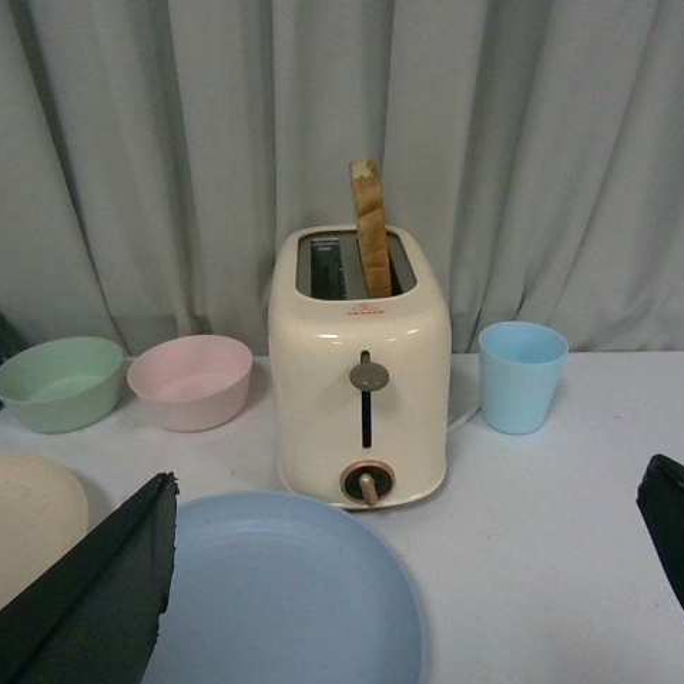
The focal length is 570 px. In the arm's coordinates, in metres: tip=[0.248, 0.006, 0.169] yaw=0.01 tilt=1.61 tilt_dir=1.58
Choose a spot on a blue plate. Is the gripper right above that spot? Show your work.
Blue plate: pixel (289, 592)
Going straight down, the gripper lands: below the image
Error right in the image ≈ -0.049 m
Error up in the image ≈ 0.177 m
Image right, in the arm's axes = (cos(yaw), sin(yaw)) = (cos(0.01), sin(0.01)) = (1.000, 0.010)
Image up, in the arm's axes = (-sin(yaw), cos(yaw)) = (-0.010, 1.000)
Move = error right * image right + error up * image up = -0.049 * (1.000, 0.010) + 0.177 * (-0.010, 1.000) = (-0.051, 0.177) m
New position = tip + move = (0.248, 0.006) + (-0.051, 0.177) = (0.197, 0.183) m
Distance to move = sqrt((-0.051)^2 + 0.177^2) = 0.184 m
Lined up (within 0.02 m)? 0.184 >= 0.02, so no
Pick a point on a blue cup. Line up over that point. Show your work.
Blue cup: pixel (515, 398)
Going straight down, the gripper lands: below the image
Error right in the image ≈ 0.133 m
Error up in the image ≈ 0.333 m
Image right, in the arm's axes = (cos(yaw), sin(yaw)) = (cos(0.01), sin(0.01)) = (1.000, 0.010)
Image up, in the arm's axes = (-sin(yaw), cos(yaw)) = (-0.010, 1.000)
Move = error right * image right + error up * image up = 0.133 * (1.000, 0.010) + 0.333 * (-0.010, 1.000) = (0.130, 0.334) m
New position = tip + move = (0.248, 0.006) + (0.130, 0.334) = (0.378, 0.340) m
Distance to move = sqrt(0.130^2 + 0.334^2) = 0.358 m
Lined up to begin with (within 0.02 m)? 0.358 >= 0.02, so no
